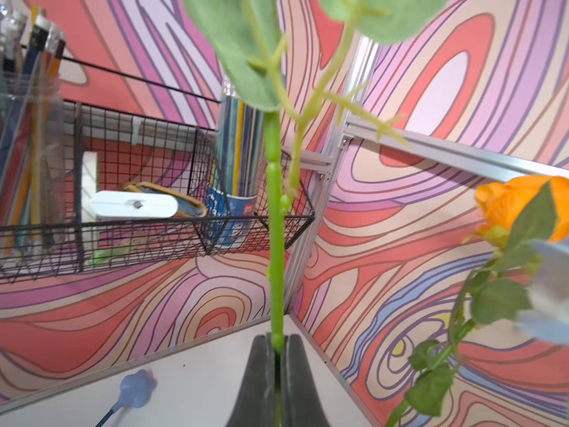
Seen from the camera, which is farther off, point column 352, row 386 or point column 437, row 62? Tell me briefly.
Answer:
Point column 352, row 386.
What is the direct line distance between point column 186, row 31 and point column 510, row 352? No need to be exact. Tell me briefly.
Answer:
588 mm
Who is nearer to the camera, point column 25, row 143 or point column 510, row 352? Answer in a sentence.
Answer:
Point column 25, row 143 sits closer.
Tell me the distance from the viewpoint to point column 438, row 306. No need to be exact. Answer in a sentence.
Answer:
Its depth is about 398 mm.
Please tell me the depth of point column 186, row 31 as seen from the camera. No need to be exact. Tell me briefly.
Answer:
About 304 mm.
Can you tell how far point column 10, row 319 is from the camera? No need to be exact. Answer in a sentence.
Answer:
It's about 327 mm away.
